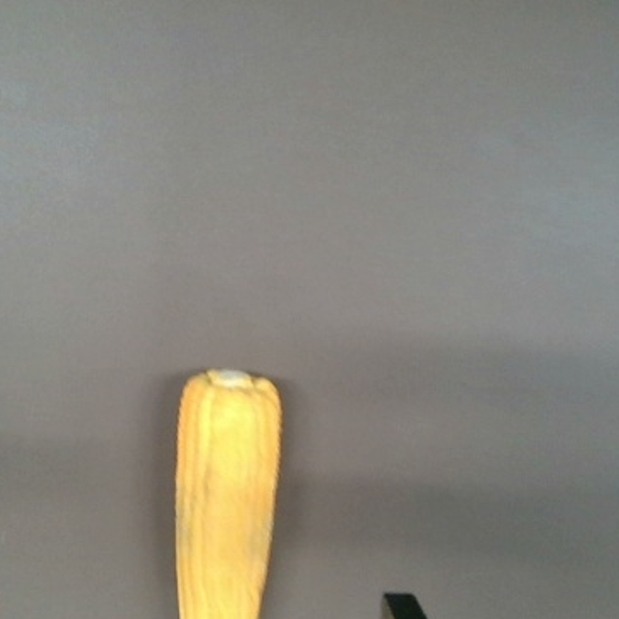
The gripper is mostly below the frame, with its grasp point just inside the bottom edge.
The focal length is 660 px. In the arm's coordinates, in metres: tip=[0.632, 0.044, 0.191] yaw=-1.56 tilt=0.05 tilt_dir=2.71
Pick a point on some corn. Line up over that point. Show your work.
Corn: at (230, 410)
Going straight down, the gripper lands at: (218, 445)
Offset right in the image: about 0.005 m
Offset up in the image: about 0.017 m
Image right, in the arm's axes = (cos(yaw), sin(yaw)) = (cos(-1.56), sin(-1.56)) = (0.011, -1.000)
Image up, in the arm's axes = (-sin(yaw), cos(yaw)) = (1.000, 0.011)
Move = offset right * image right + offset up * image up = 0.005 * (0.011, -1.000) + 0.017 * (1.000, 0.011) = (0.017, -0.005) m
Target = tip + move = (0.632, 0.044) + (0.017, -0.005) = (0.649, 0.039) m
Length of the move = sqrt(0.017^2 + (-0.005)^2) = 0.018 m
Lined up before the move (within 0.02 m)? 0.018 < 0.02, so yes
